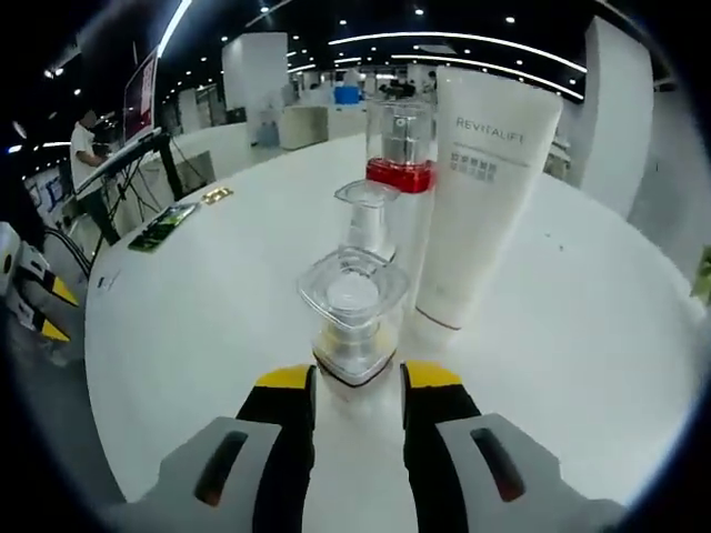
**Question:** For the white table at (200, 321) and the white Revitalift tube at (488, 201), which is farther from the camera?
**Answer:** It would be the white table.

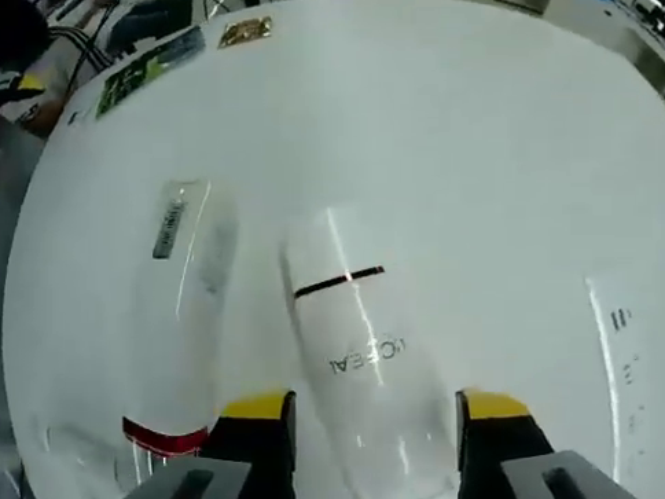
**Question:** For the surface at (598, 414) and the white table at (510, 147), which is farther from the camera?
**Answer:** It would be the white table at (510, 147).

